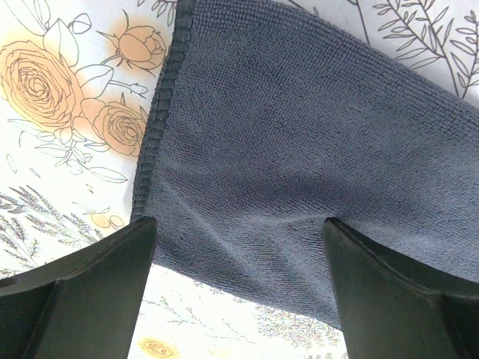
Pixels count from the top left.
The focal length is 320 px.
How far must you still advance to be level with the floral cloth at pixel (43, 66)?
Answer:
43 mm
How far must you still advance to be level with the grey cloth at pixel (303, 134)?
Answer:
12 mm
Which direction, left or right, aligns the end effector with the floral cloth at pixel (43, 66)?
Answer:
Left
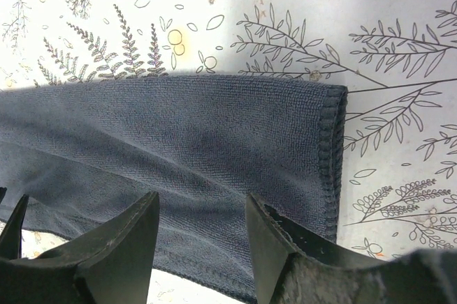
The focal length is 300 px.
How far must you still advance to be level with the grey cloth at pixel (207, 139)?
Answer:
38 mm
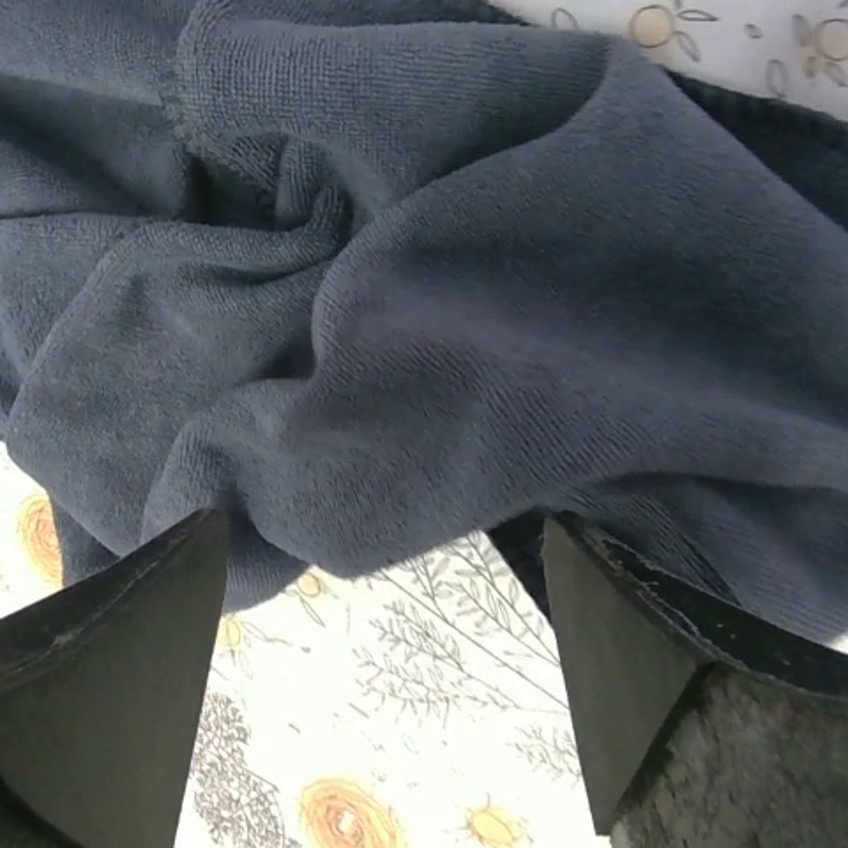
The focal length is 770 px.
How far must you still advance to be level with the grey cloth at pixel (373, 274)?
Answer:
38 mm
